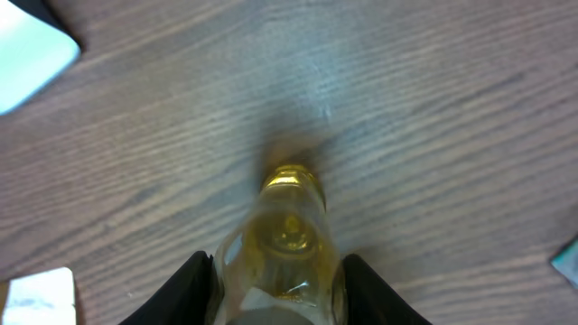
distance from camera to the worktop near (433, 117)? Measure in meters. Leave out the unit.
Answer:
0.195
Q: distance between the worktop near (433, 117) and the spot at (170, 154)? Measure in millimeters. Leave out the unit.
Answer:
183
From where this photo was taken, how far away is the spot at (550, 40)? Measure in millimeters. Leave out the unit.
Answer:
186
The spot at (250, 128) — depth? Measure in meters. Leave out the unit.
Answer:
0.202
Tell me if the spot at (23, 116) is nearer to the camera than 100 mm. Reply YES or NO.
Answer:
NO
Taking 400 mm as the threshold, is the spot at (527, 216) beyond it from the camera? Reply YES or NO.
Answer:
NO
